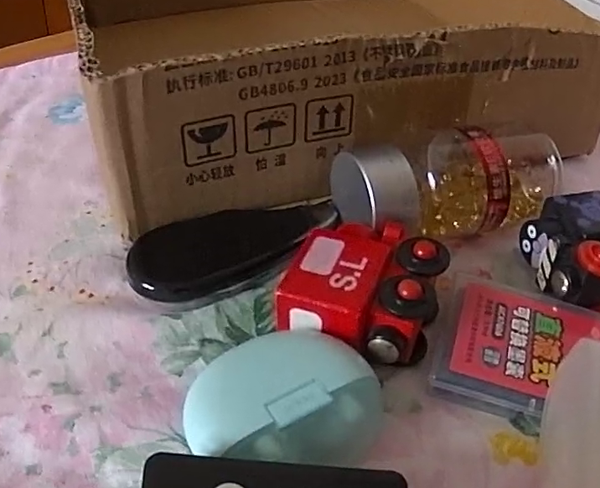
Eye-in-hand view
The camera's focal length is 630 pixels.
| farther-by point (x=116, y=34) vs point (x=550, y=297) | 7 inches. |
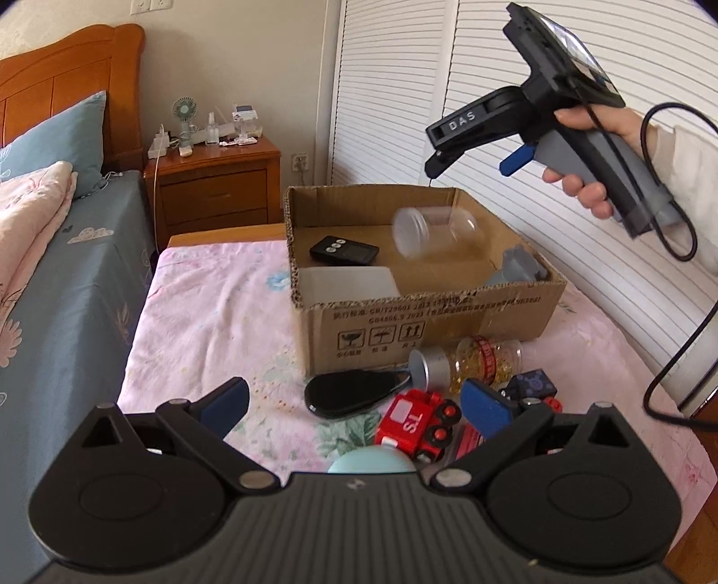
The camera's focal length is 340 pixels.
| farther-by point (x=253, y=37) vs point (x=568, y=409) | 30 inches. |
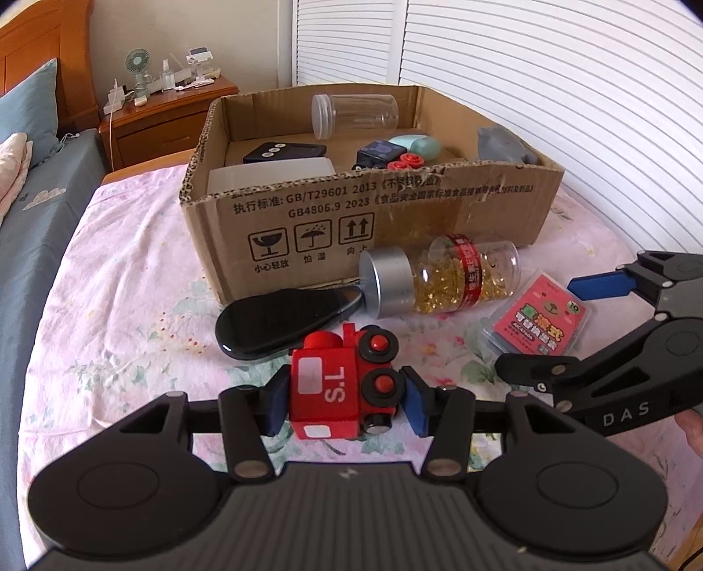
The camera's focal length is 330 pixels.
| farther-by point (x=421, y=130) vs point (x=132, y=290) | 7 inches. |
